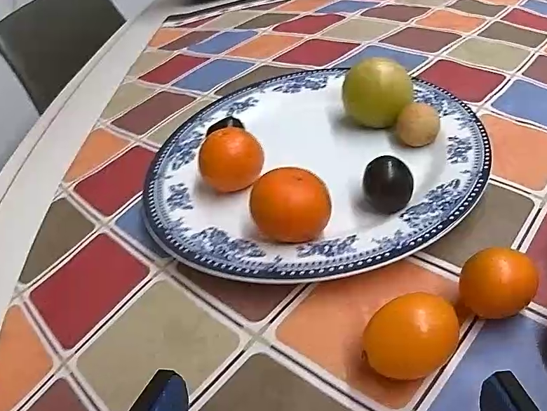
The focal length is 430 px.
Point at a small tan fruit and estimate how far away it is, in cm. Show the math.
Position in the image: (418, 124)
Endpoints: (397, 118), (438, 132)
Size in pixels = √((438 − 397)² + (132 − 118)²) = 43 px
Physical size ≈ 2.7 cm
Distance from the camera = focal length × physical size ÷ size in pixels = 430 × 2.7 ÷ 43 = 27.0 cm
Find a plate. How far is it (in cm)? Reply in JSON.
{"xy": [301, 127], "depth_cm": 29.7}
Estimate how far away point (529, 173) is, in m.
0.243
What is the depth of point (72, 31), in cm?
69.8
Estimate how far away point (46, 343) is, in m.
0.202
